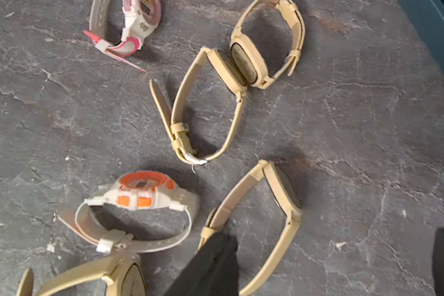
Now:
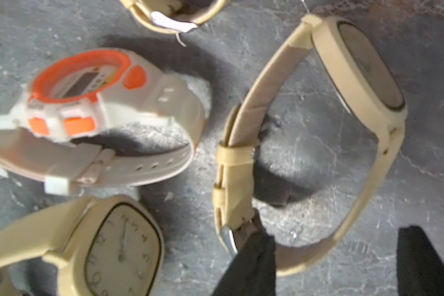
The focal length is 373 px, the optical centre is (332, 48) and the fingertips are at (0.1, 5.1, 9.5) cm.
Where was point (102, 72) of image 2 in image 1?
[152, 181]
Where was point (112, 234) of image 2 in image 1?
[130, 280]
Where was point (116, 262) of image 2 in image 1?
out of view
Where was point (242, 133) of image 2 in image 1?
[217, 222]
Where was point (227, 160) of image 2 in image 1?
[207, 235]
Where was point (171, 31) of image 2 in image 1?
[192, 163]
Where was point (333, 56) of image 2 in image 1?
[272, 179]
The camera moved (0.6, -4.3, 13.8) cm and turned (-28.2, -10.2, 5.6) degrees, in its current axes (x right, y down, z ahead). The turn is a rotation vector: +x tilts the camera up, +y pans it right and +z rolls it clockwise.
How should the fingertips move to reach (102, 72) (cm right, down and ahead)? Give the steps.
Match in image 1: (152, 181)
Lens distortion: small
Corrected for the turn = (152, 181) rotated by (28.2, 10.2, -5.6) degrees = (240, 1)
Parallax in x = 240 - 102 = 138 px
Pixels from centre = 240 - 332 = -92 px
Depth = (focal length · move right - pixels from centre · move ahead) / parallax = (373 · 0.6 - (-92) · 13.8) / 138 = (223.8 - (-1269.6)) / 138 = 1493.4 / 138 = 10.8 cm
Right of the camera = (x - centre x) · depth / focal length = (102 - 332) · 10.8 / 373 = -6.7 cm
Down from the camera = (y - centre y) · depth / focal length = (72 - 48) · 10.8 / 373 = 0.7 cm
Offset = (right, down, depth) - fingertips = (-6.7, 0.7, 10.8) - (0.1, 5.1, 9.5) = (-6.8, -4.4, 1.3) cm
Would closing now pinch that exact spot? no
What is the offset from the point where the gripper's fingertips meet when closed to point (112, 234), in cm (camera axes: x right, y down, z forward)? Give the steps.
Match in image 1: (130, 280)
Lens distortion: small
Corrected for the turn = (130, 280) rotated by (28.2, 10.2, -5.6) degrees = (243, 76)
Parallax in y = 76 - 234 = -158 px
Pixels from centre = 76 - 48 = 28 px
Depth = (focal length · move down - pixels from centre · move ahead) / parallax = (373 · (-4.3) - 28 · 13.8) / (-158) = (-1603.9 - 386.4) / (-158) = -1990.3 / (-158) = 12.6 cm
Right of the camera ≈ -7.4 cm
Down from the camera ≈ 5.9 cm
Offset = (right, down, depth) - fingertips = (-7.4, 5.9, 12.6) - (0.1, 5.1, 9.5) = (-7.5, 0.8, 3.1) cm
Would closing now pinch that exact spot? no
